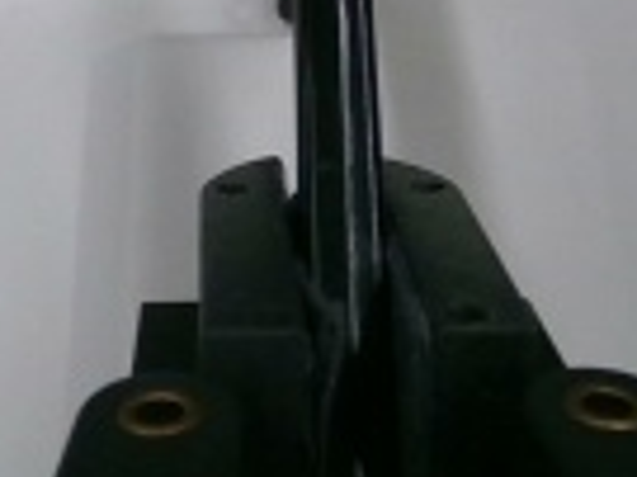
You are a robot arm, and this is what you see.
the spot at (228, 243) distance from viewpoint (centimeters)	9.0
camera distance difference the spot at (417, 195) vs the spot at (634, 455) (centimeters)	3.1
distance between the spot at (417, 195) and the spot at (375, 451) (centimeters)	2.5
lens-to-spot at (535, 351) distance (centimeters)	7.7
